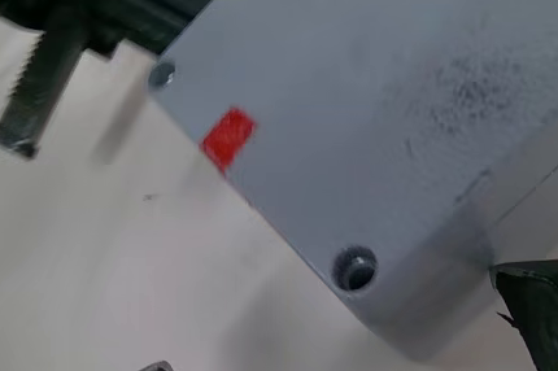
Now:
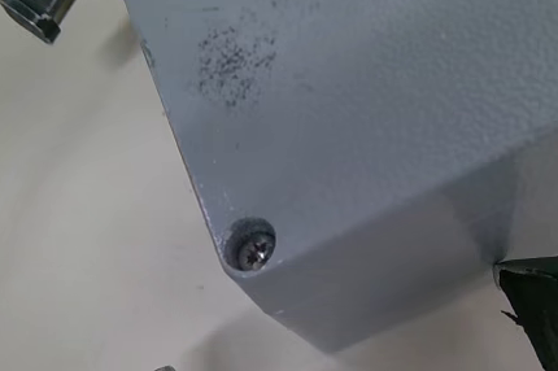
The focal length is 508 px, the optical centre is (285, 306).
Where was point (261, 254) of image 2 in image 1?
moved
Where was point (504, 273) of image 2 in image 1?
on the gripper
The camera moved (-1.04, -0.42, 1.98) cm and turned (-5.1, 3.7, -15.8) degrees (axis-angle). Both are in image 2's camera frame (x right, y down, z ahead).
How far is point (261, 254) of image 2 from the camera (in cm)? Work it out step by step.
In image 1: it moved, so can't triangulate
Estimated depth ≈ 6.8 cm
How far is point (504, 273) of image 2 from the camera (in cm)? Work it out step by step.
In image 1: it moves with the camera, so can't triangulate
Estimated depth ≈ 9.7 cm
